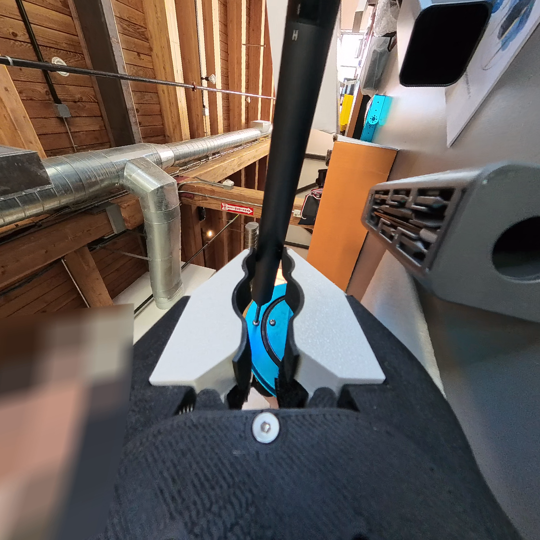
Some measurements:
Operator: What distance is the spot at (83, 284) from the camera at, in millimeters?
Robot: 2652 millimeters
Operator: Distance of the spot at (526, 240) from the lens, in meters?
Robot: 0.068 meters
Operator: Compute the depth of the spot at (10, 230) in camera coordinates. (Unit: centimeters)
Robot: 173.3 centimeters
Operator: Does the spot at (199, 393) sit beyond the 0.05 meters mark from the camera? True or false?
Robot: true
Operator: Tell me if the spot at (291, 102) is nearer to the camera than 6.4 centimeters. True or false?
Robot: false
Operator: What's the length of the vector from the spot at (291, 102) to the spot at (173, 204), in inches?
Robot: 108.2 inches
